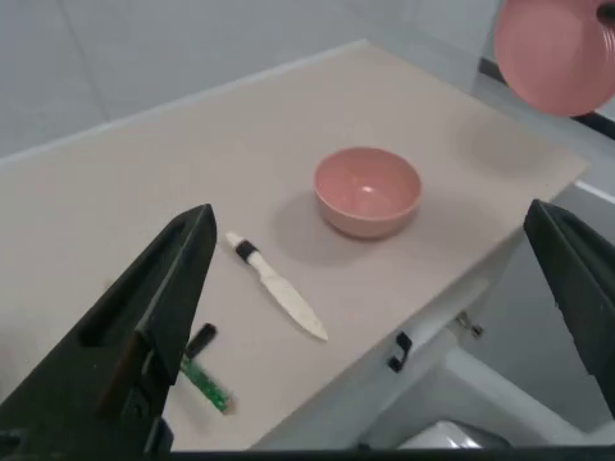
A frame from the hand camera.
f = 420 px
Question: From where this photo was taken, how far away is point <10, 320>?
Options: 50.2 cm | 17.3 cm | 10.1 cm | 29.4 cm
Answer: 50.2 cm

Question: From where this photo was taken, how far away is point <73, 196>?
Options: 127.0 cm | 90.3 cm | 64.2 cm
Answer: 64.2 cm

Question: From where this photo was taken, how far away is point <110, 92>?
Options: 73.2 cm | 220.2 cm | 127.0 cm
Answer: 73.2 cm

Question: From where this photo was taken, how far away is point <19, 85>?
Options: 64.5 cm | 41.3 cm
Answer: 64.5 cm

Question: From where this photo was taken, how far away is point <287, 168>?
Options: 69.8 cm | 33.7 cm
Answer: 69.8 cm

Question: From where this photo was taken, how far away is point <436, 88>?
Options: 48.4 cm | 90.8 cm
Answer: 90.8 cm

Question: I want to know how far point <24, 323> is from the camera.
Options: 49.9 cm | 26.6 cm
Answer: 49.9 cm

